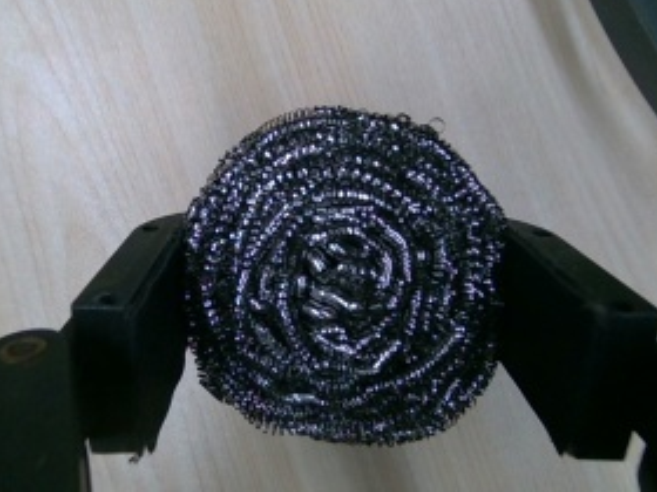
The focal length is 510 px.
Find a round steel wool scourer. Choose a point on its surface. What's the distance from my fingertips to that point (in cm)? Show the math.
Where the fingertips would meet: at (328, 240), depth ~ 11.2 cm
Round steel wool scourer: at (348, 223), depth ~ 7.0 cm
Ahead = object depth - fingertip depth = 7.0 - 11.2 = -4.2 cm
Right of the fingertips ~ 0.0 cm
Down from the fingertips ~ -0.5 cm
Distance = sqrt(ahead**2 + right**2 + down**2) = sqrt((-4.2)**2 + 0.0**2 + (-0.5)**2) = 4.2 cm
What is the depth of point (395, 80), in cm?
15.0
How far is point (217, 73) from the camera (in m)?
0.150
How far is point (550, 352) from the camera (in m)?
0.069
